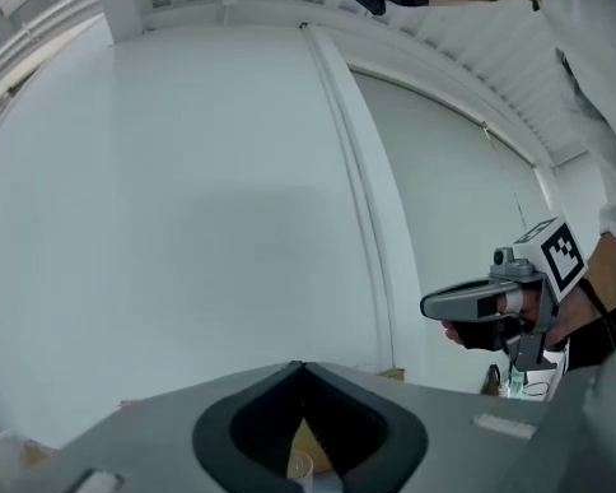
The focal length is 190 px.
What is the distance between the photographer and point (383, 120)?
95.3 cm

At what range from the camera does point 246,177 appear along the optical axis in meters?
0.465

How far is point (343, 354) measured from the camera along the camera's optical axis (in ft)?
1.239

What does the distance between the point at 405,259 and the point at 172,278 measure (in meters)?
0.548

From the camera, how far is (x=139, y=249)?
1.156ft

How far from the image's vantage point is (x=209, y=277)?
37.4cm

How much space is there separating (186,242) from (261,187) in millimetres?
221

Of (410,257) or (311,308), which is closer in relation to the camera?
(311,308)

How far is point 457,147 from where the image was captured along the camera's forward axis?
111.2 cm

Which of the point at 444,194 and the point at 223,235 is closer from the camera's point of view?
the point at 223,235

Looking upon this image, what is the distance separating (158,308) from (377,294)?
493 mm

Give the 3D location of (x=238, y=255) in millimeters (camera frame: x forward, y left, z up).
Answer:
(403, 151, -18)

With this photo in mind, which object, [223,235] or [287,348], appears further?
[223,235]

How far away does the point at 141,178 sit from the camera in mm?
399

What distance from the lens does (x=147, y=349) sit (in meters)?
0.293

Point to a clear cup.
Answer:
[299,463]

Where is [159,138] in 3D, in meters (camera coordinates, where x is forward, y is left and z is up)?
(0.443, 0.424, 0.332)

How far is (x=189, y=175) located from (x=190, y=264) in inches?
9.27
